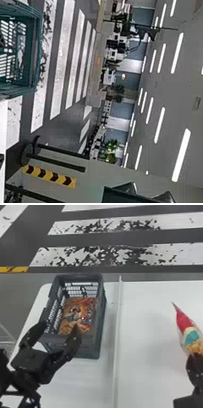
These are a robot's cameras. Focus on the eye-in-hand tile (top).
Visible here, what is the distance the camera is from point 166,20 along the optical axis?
9082 millimetres

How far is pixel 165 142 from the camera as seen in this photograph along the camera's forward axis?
554.1 centimetres

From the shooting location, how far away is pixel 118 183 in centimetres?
272.9

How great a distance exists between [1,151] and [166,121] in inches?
227.63

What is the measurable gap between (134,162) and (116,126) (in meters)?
4.413

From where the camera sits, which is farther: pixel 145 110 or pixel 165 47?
pixel 145 110

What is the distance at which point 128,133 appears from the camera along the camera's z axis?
45.347ft

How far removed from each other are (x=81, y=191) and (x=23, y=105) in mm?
1413

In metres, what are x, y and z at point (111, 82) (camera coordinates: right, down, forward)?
(0.507, -0.980, 9.635)

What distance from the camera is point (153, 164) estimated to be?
631.4cm

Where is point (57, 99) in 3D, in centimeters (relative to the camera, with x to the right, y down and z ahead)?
(-87.0, -4.1, 350.6)

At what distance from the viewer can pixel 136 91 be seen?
44.335 ft

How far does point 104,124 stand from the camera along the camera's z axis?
14.022 metres

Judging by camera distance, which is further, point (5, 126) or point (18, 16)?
point (5, 126)

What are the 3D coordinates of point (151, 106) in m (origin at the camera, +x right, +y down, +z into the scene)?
(2.213, 0.212, 8.814)

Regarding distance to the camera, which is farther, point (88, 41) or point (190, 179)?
point (88, 41)

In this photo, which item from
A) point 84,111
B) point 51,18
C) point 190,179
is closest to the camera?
point 51,18

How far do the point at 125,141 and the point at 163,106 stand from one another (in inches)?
307.15

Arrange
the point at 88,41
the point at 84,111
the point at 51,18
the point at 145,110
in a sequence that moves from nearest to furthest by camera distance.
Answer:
the point at 51,18, the point at 88,41, the point at 84,111, the point at 145,110

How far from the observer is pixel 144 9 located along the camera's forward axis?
14409 mm

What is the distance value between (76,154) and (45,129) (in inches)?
29.99

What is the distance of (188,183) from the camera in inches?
144.19

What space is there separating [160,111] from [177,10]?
12.718ft
